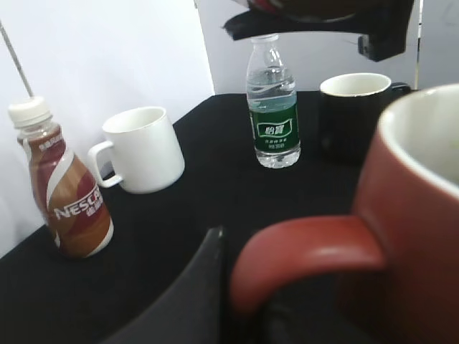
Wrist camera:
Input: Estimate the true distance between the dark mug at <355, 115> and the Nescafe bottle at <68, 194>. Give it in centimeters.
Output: About 32.2 centimeters.
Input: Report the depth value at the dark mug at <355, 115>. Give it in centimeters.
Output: Estimated at 41.5 centimeters.
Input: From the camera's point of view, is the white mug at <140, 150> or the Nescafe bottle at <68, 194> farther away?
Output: The white mug.
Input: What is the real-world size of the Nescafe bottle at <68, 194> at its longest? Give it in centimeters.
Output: Roughly 16.1 centimeters.
